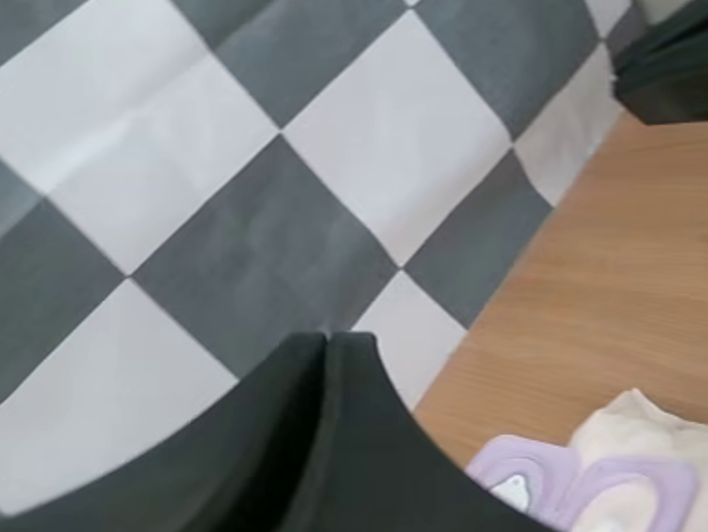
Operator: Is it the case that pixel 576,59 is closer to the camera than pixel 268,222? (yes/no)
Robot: No.
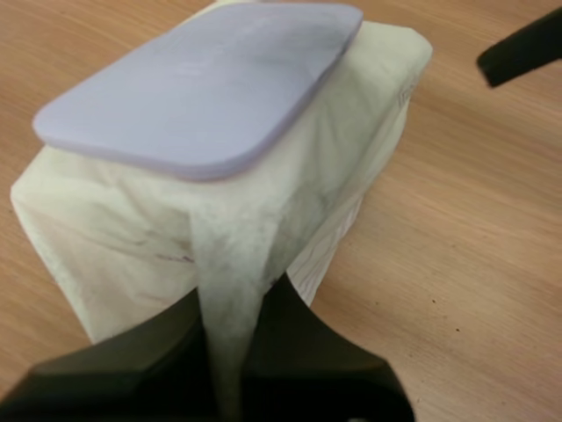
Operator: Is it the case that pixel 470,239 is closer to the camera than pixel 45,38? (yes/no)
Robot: Yes.
